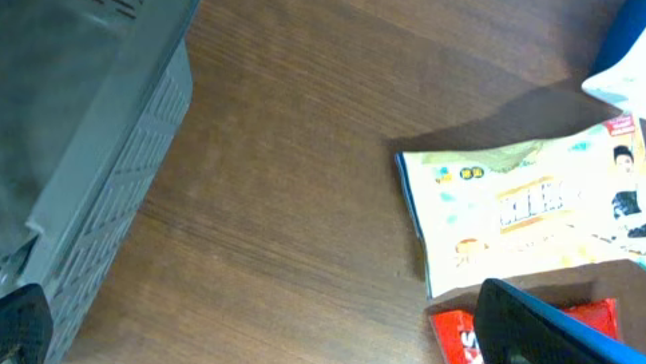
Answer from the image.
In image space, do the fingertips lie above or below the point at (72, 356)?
Above.
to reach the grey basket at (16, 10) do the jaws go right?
No.
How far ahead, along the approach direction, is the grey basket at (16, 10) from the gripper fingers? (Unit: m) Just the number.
0.349
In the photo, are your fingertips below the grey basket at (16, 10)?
Yes.
